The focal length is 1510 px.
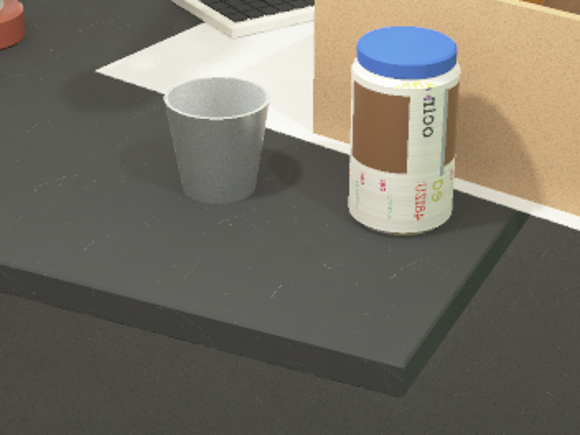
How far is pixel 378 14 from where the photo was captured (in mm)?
1285

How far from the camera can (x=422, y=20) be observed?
1260 millimetres

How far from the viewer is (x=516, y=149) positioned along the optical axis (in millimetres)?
1254

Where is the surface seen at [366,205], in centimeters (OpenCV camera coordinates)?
(6.1, -1.0, 120.9)

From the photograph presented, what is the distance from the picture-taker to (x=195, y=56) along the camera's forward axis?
5.048 ft

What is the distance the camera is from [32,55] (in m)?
1.541

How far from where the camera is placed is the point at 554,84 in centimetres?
120.7

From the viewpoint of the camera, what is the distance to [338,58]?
1330mm

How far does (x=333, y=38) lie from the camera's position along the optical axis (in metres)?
1.325

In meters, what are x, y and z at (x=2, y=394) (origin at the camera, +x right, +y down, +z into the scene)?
(-0.491, 0.303, 2.639)

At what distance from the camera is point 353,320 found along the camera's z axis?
1104 mm
